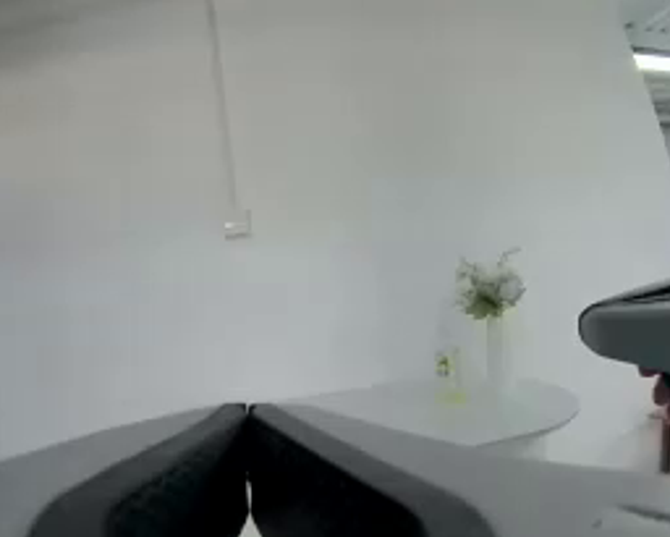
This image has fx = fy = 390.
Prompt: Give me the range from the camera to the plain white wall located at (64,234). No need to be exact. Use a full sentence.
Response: The plain white wall located at (64,234) lies at roughly 1.13 meters from the camera.

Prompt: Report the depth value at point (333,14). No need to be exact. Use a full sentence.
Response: The depth of point (333,14) is 1.35 meters.

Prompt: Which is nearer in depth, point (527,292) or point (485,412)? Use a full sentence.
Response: Of point (527,292) and point (485,412), the shallower in depth is point (485,412).

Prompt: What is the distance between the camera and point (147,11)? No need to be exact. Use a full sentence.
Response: Point (147,11) has a depth from the camera of 1.21 meters.

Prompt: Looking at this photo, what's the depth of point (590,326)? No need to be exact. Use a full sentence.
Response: The camera depth at point (590,326) is 0.20 meters.

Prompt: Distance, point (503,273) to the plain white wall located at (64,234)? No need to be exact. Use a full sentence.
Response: The Euclidean distance from point (503,273) to the plain white wall located at (64,234) measures 1.35 meters.

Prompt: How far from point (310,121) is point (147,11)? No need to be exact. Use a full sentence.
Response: The Euclidean distance from point (147,11) to point (310,121) measures 0.79 meters.

